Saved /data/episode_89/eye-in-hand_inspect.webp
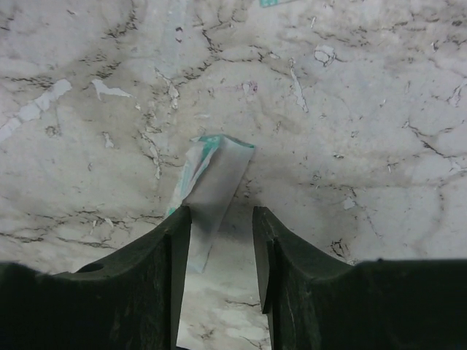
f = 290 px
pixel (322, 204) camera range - 14.8 cm
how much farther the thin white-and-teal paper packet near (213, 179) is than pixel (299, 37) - 3.2 cm
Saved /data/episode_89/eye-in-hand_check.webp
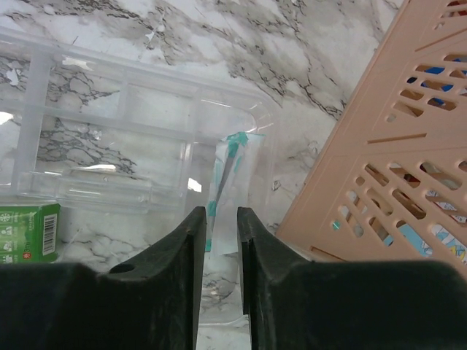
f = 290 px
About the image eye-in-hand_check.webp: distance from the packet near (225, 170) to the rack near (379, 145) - 9.9 cm
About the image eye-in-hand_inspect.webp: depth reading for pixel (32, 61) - 13.1 cm
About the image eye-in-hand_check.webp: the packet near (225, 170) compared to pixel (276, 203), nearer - the packet near (225, 170)
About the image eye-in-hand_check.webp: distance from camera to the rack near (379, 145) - 18.1 cm
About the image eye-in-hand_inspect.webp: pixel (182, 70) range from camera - 12.6 cm
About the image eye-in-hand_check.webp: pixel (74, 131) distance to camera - 17.8 cm
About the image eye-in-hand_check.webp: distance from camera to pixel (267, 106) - 22.0 cm
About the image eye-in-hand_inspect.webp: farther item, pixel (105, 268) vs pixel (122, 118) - pixel (122, 118)
